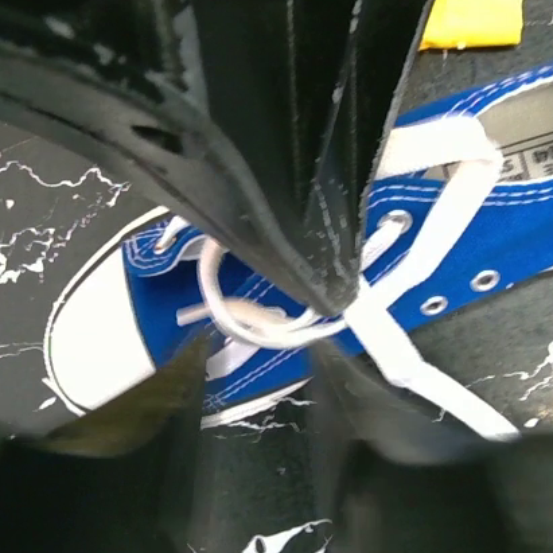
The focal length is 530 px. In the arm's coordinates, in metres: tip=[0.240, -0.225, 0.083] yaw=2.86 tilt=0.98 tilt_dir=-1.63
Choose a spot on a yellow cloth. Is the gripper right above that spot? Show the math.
Yellow cloth: at (476, 11)
Where the gripper would land: (265, 343)
Error right in the picture ≈ 0.063 m
Error up in the picture ≈ 0.121 m
Picture right, in the arm's axes = (cos(yaw), sin(yaw)) = (cos(2.86), sin(2.86)) = (-0.961, 0.278)
Picture up, in the arm's axes = (-sin(yaw), cos(yaw)) = (-0.278, -0.961)
Move = error right × picture right + error up × picture up = 0.063 × (-0.961, 0.278) + 0.121 × (-0.278, -0.961) = (-0.094, -0.099) m
Goal = tip + move = (0.240, -0.225) + (-0.094, -0.099) = (0.146, -0.324) m
Length of the move = √((-0.094)² + (-0.099)²) = 0.137 m
Lined up (within 0.02 m)? 0.137 ≥ 0.02, so no
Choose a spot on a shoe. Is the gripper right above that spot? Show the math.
Shoe: at (476, 229)
Where the gripper would land: (265, 343)
Error right in the picture ≈ 0.058 m
Error up in the picture ≈ 0.032 m
Picture right, in the arm's axes = (cos(yaw), sin(yaw)) = (cos(2.86), sin(2.86)) = (-0.961, 0.278)
Picture up, in the arm's axes = (-sin(yaw), cos(yaw)) = (-0.278, -0.961)
Move = error right × picture right + error up × picture up = 0.058 × (-0.961, 0.278) + 0.032 × (-0.278, -0.961) = (-0.065, -0.015) m
Goal = tip + move = (0.240, -0.225) + (-0.065, -0.015) = (0.175, -0.240) m
Length of the move = √((-0.065)² + (-0.015)²) = 0.067 m
Lined up (within 0.02 m)? 0.067 ≥ 0.02, so no
